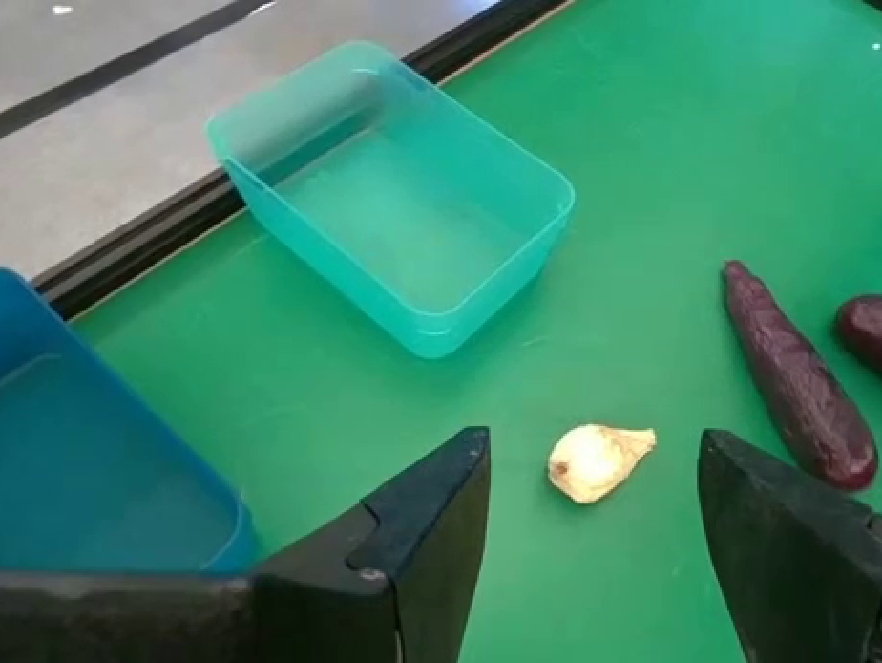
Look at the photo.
Shift the hand to face the translucent teal bin near [399, 193]: how much over and up or down? In inches, please. Use signs: + is right and down. (-3.8, -0.5)
Shift the hand to face the blue bin near [60, 486]: how much over and up or down? In inches, please. Use signs: + is right and down. (-9.2, 4.2)
Euclidean distance, fingertips → the garlic bulb near [600, 451]? In inches, please. 8.2
